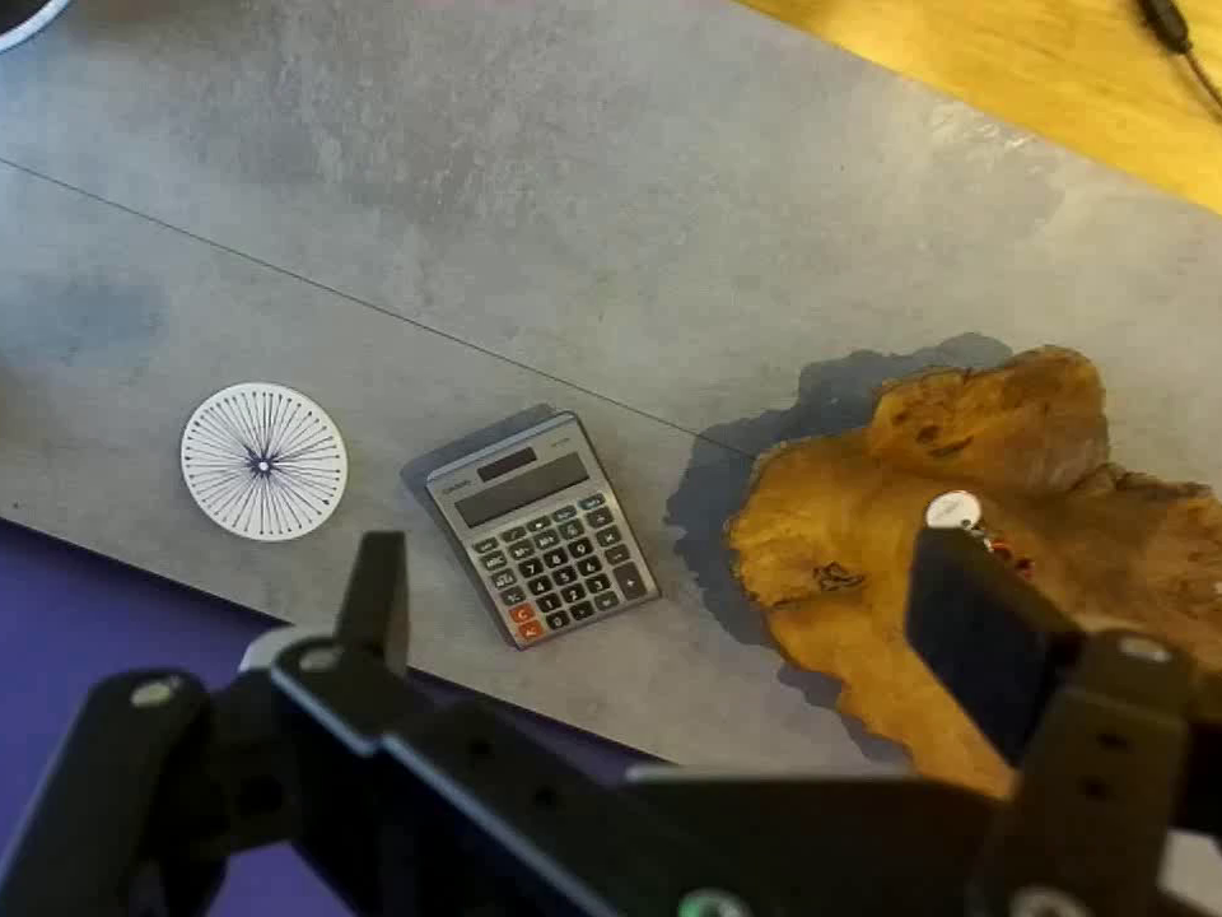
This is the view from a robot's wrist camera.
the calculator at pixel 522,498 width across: 10 cm
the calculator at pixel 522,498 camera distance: 58 cm
